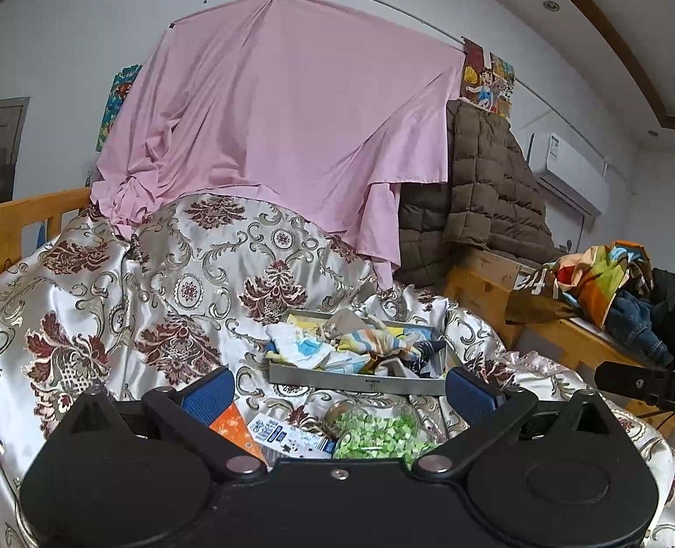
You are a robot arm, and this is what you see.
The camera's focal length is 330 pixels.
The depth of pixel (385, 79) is 117.7 cm.
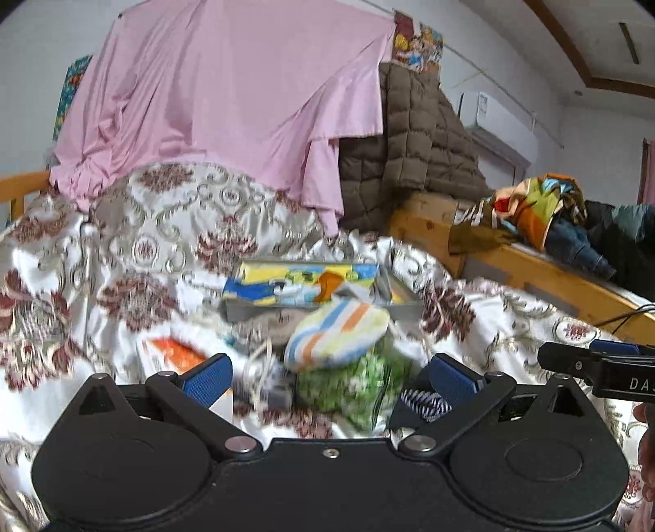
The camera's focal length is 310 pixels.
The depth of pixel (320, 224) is 93.1 cm.
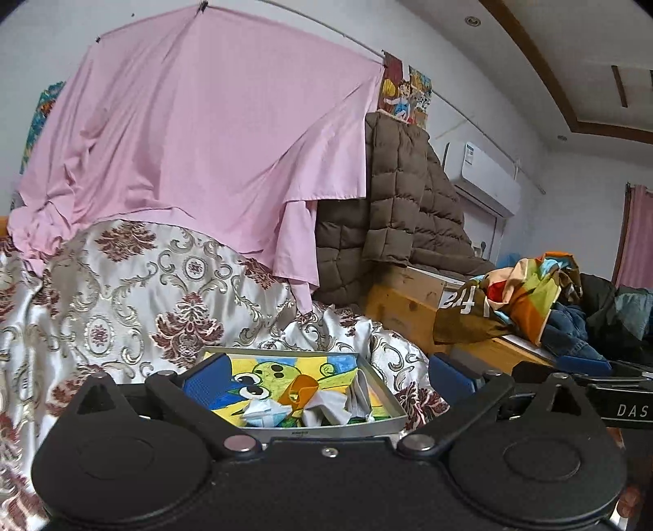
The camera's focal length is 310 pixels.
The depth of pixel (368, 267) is 89.4 cm.
